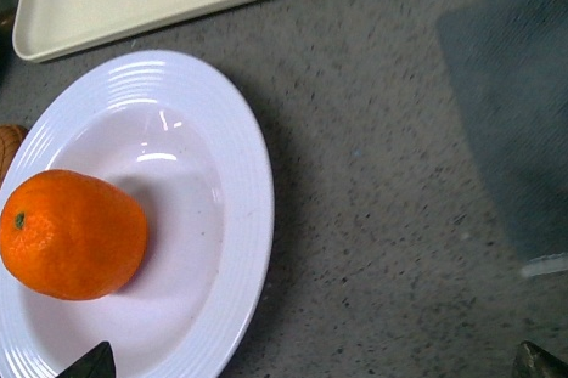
What's nearer the fingertips, the plate located at (x=155, y=124) or the grey cloth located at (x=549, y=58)?
The grey cloth.
